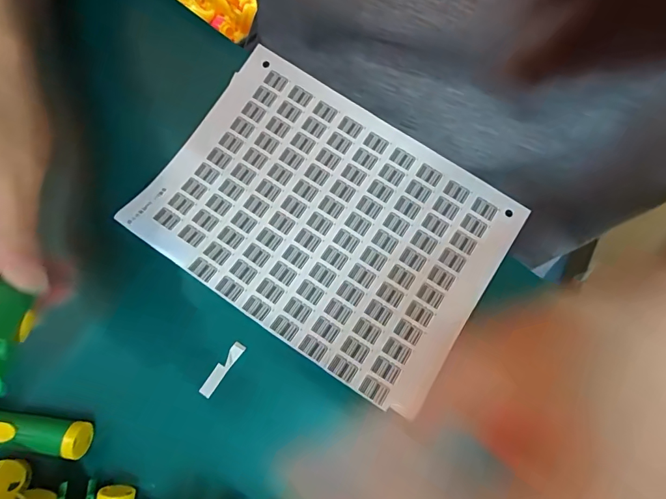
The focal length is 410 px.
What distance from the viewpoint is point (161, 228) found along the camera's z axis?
0.251m

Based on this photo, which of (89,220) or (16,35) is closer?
(16,35)

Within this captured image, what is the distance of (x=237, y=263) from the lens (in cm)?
24.8

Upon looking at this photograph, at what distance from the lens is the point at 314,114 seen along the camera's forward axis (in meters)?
0.272

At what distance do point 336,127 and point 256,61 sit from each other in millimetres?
73

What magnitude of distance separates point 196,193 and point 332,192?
0.087m

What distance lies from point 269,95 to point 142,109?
114mm

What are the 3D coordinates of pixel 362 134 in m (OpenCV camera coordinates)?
(0.020, -0.075, 0.270)

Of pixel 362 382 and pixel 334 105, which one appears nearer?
pixel 362 382

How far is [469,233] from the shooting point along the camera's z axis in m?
0.258

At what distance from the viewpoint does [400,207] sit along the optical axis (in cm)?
26.1

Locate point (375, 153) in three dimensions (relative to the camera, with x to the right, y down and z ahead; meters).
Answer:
(0.028, -0.062, 0.268)

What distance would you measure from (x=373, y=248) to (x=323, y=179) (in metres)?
0.055

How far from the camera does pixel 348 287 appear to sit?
0.819ft

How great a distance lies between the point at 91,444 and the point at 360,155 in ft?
0.789

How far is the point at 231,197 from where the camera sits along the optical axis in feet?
0.863

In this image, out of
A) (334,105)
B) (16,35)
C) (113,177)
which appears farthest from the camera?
(113,177)

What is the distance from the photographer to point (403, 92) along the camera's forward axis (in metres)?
0.305

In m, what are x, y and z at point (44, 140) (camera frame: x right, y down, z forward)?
(-0.147, -0.056, 0.204)

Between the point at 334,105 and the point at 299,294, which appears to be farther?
the point at 334,105

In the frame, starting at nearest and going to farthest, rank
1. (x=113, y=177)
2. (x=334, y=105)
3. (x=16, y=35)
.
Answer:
(x=16, y=35) → (x=334, y=105) → (x=113, y=177)

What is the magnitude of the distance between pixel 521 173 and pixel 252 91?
0.651 ft

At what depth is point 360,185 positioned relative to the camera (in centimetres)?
26.4
